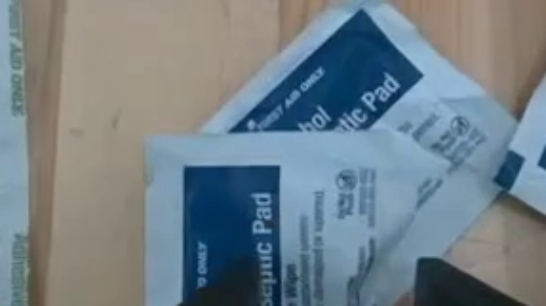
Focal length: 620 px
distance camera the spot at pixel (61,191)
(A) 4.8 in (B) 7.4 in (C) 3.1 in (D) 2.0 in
A
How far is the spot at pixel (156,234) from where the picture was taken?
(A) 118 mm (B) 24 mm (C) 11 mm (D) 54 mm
A
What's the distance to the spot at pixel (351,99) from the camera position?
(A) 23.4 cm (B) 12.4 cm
B
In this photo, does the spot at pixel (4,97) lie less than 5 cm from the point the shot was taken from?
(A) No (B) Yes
A
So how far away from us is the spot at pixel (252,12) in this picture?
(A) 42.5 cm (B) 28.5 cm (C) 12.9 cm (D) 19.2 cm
C
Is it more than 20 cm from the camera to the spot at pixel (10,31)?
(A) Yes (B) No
B
